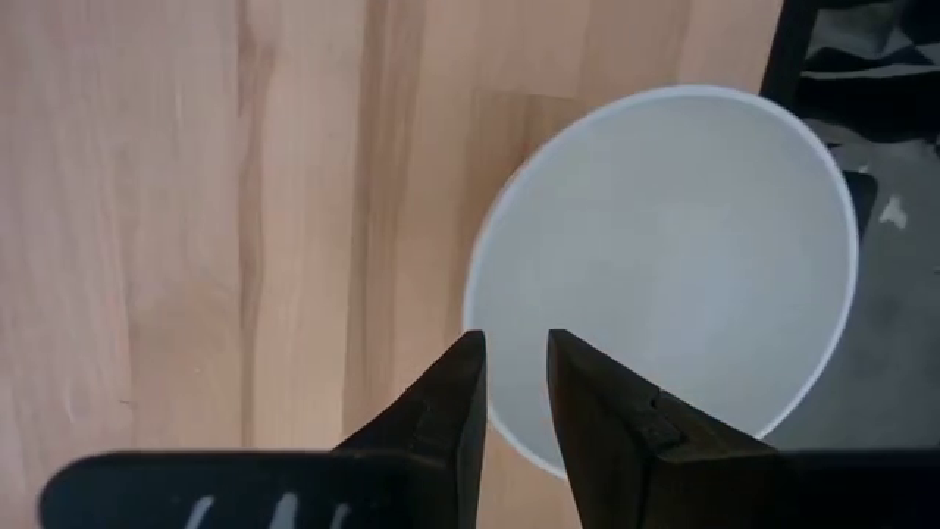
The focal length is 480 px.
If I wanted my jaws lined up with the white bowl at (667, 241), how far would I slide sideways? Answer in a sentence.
Measured sideways from the fingers, the position of the white bowl at (667, 241) is 8.5 cm right.

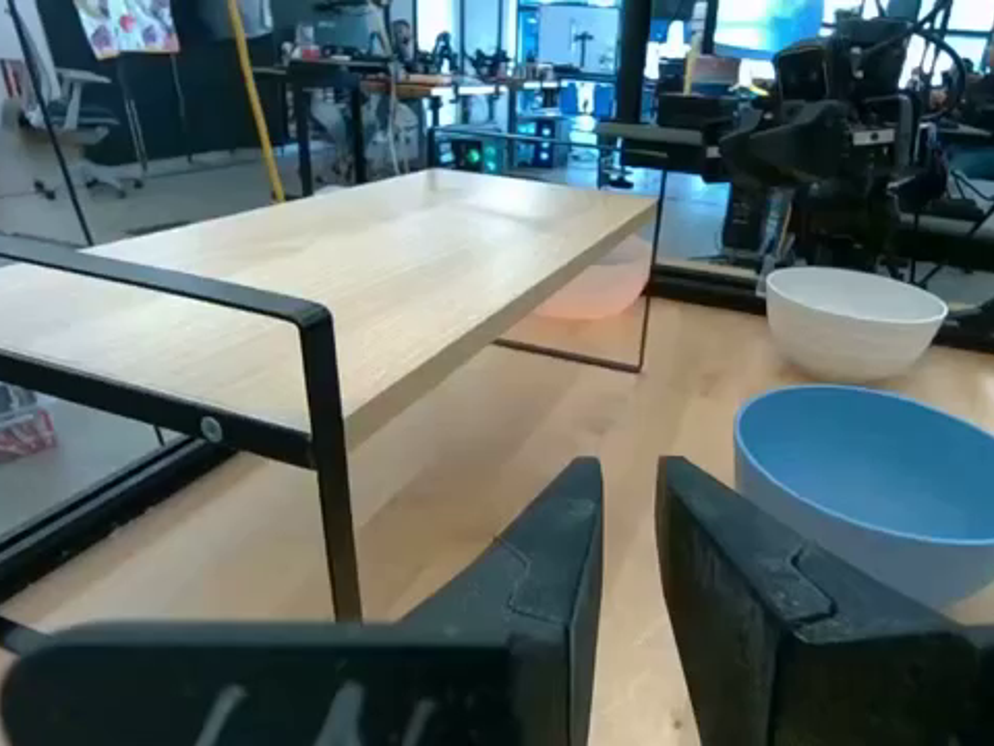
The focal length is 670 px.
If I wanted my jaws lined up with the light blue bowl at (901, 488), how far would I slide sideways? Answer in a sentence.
Measured sideways from the fingers, the position of the light blue bowl at (901, 488) is 18.5 cm right.

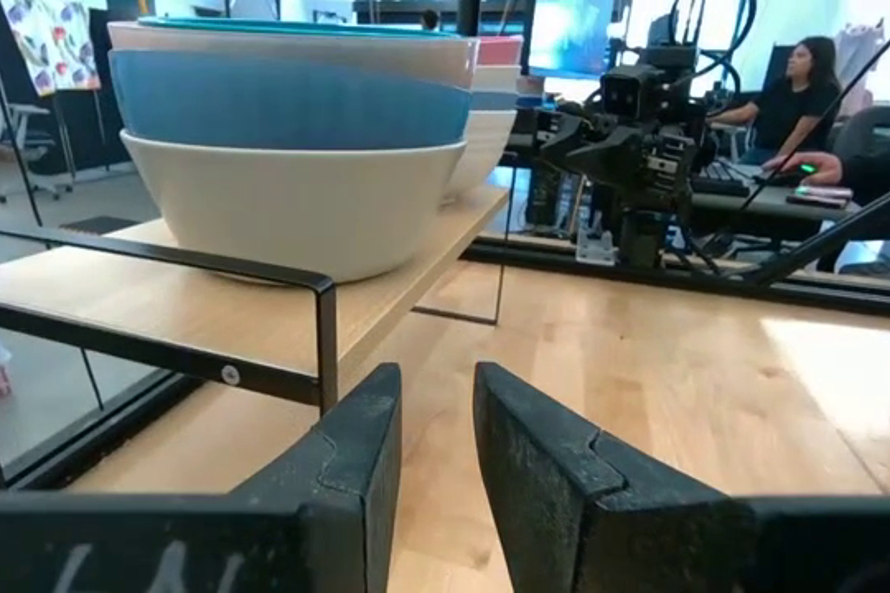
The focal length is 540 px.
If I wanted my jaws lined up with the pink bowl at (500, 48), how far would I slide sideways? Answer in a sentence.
Measured sideways from the fingers, the position of the pink bowl at (500, 48) is 6.6 cm right.

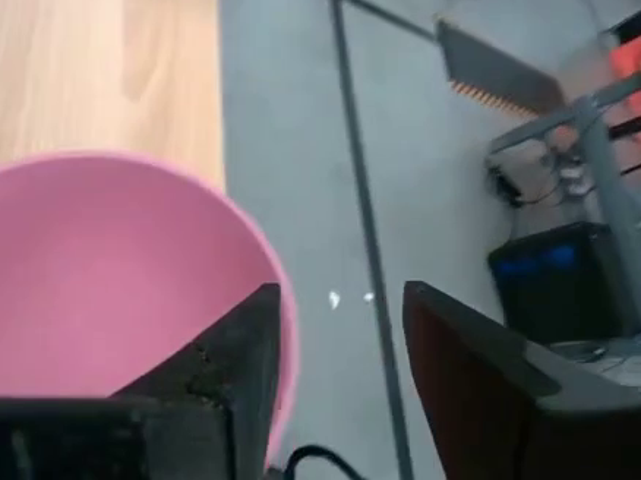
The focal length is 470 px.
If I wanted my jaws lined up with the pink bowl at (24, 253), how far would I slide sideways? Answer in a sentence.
Measured sideways from the fingers, the position of the pink bowl at (24, 253) is 13.5 cm left.

